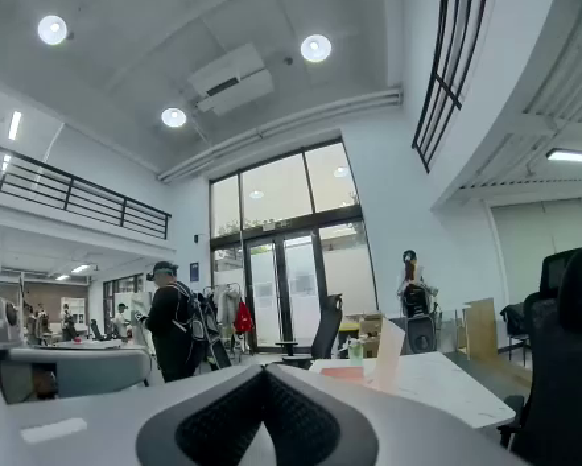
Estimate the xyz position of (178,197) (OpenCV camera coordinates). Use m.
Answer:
(-2.900, -1.016, 4.745)

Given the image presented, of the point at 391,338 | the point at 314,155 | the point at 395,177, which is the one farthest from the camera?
the point at 314,155

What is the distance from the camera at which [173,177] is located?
458.6 cm

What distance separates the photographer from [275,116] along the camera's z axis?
4127 mm

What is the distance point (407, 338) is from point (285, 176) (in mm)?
3727

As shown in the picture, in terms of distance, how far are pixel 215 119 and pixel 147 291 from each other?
15.066 ft

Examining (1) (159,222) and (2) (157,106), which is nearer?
(2) (157,106)

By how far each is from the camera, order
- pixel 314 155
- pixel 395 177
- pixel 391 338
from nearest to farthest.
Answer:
pixel 391 338 < pixel 395 177 < pixel 314 155

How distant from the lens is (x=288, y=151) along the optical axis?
175.41 inches

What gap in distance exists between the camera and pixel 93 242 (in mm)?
2555

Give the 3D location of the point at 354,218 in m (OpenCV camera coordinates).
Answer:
(1.152, -0.277, 3.624)

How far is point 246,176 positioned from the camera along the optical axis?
468.2 cm

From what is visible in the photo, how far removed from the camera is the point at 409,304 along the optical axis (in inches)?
82.57

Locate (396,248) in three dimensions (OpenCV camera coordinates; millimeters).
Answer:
(1729, 219, 3111)

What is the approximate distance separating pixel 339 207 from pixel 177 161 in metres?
4.285

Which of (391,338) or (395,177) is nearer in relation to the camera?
(391,338)

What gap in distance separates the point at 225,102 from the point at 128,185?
9.002 feet

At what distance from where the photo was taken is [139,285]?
4.638 m

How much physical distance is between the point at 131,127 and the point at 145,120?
0.388m

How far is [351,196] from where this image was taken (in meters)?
3.782

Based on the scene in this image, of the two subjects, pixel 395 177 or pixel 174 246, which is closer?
pixel 395 177

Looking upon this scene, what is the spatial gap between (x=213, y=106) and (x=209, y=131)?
3.516ft

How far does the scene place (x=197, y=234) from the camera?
4254mm
